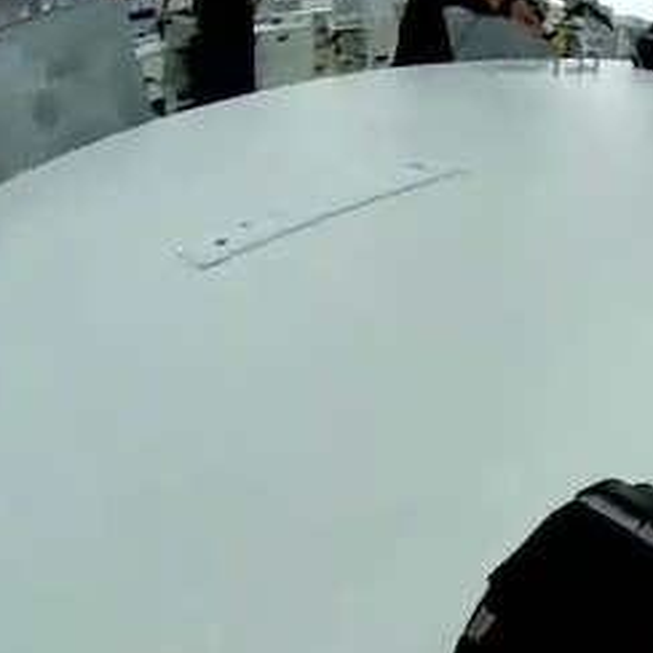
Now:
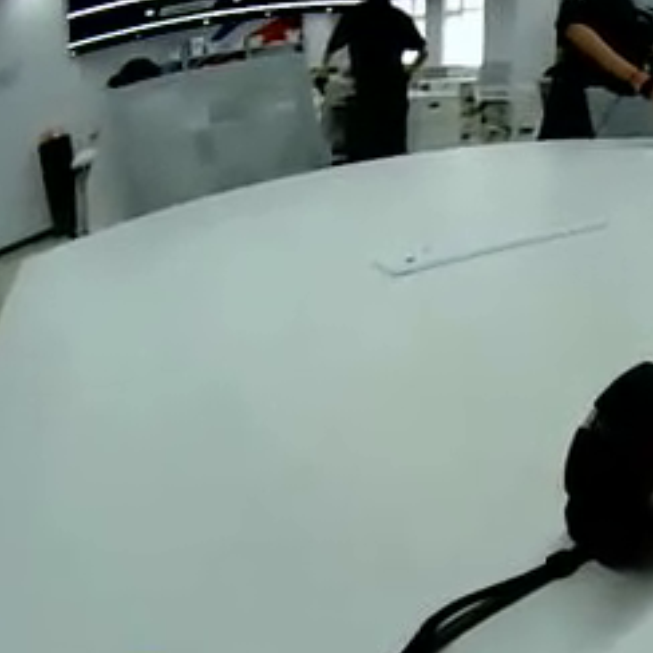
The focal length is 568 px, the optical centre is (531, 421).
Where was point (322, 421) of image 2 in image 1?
[102, 537]
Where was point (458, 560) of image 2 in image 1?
out of view
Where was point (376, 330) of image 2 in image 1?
[169, 361]
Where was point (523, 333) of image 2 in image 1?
[363, 344]
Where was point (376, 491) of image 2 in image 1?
out of view
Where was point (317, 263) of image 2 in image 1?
[112, 258]
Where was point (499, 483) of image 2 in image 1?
[347, 631]
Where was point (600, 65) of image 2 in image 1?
out of view
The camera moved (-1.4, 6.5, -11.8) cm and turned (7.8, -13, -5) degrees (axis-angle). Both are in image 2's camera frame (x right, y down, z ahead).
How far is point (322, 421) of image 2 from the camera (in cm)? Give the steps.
Match in image 1: (102, 537)
Lens distortion: too large to triangulate
Estimated depth ≈ 34.4 cm
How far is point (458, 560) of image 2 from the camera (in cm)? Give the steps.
Match in image 1: out of view, so can't triangulate
Estimated depth ≈ 26.2 cm
